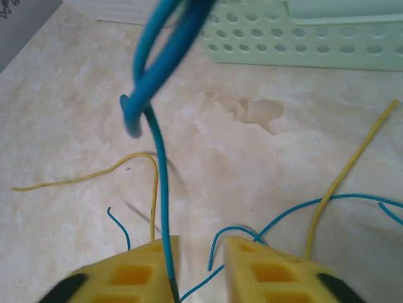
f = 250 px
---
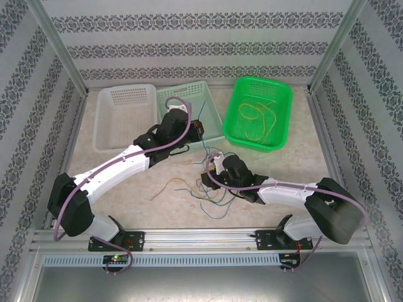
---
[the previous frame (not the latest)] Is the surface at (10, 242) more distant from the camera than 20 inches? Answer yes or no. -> No.
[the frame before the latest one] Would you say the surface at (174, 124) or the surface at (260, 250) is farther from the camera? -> The surface at (174, 124).
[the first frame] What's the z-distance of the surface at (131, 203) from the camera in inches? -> 8.3 inches.
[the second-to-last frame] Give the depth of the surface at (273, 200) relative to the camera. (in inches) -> 6.4 inches.
